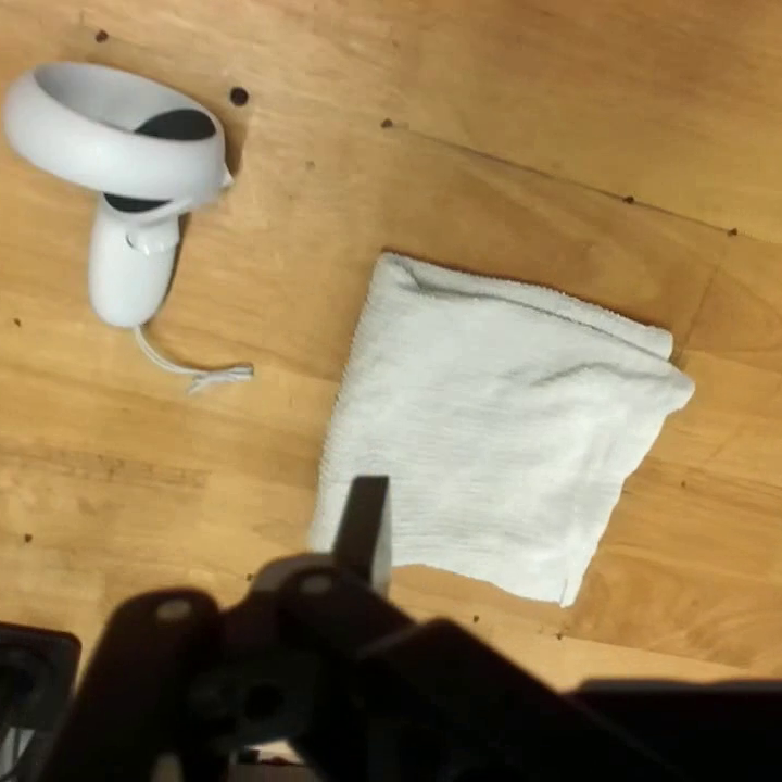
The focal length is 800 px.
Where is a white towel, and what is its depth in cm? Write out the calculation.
Pixel: (508, 398)
Endpoints: (338, 398), (637, 465)
Size in pixels = √((637 − 338)² + (465 − 398)²) = 306 px
Real size ≈ 19.8 cm
Depth = focal length × real size ÷ size in pixels = 800 × 19.8 ÷ 306 = 51.8 cm
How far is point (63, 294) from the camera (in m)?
0.446
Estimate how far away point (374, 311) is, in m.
0.455
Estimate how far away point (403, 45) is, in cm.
41.4
